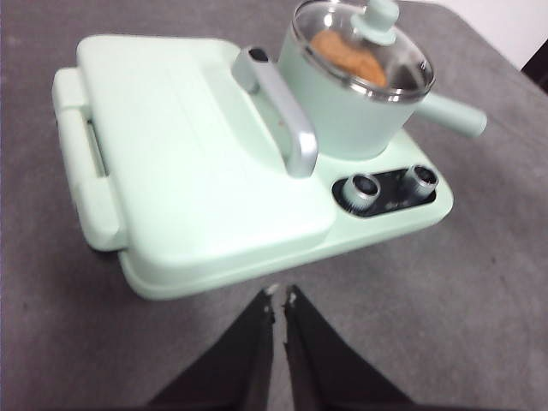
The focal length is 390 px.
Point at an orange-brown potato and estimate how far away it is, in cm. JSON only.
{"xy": [345, 55], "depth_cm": 37.1}
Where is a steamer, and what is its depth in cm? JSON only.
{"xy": [343, 116], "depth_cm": 36.7}
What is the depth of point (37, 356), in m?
0.275
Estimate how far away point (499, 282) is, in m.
0.456
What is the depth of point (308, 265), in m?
0.391
